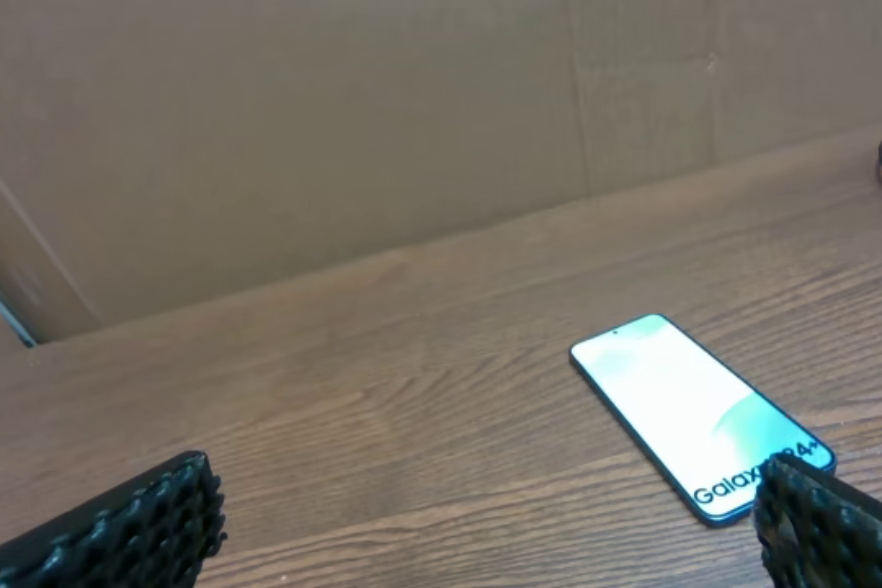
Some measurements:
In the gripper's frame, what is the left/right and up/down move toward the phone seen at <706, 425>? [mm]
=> 128 mm to the right, 120 mm down
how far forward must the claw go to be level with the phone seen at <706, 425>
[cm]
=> 15.9 cm
